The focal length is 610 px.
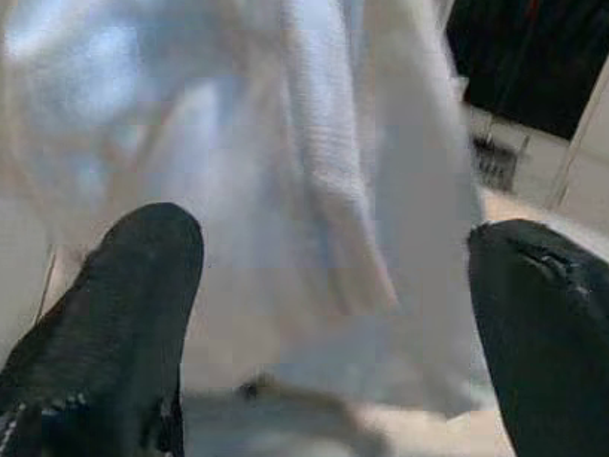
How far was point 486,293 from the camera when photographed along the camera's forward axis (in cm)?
9.4

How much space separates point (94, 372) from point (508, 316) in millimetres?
56

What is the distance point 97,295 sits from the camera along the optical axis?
6.8 cm

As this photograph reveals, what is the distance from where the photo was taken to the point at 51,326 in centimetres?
6.5

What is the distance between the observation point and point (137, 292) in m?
0.070

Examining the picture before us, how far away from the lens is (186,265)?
85 millimetres

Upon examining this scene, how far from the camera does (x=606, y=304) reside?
0.072 m

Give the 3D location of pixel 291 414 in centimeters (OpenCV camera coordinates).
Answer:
(-0.6, 8.5, 28.2)

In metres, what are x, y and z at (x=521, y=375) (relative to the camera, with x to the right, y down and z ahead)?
(0.029, 0.020, 0.084)

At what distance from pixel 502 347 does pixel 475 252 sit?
0.017 metres

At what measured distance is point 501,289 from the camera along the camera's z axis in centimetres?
8.9

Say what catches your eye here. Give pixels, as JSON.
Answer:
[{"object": "garment", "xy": [236, 121]}]

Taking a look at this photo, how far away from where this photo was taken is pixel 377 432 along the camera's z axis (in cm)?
28.9
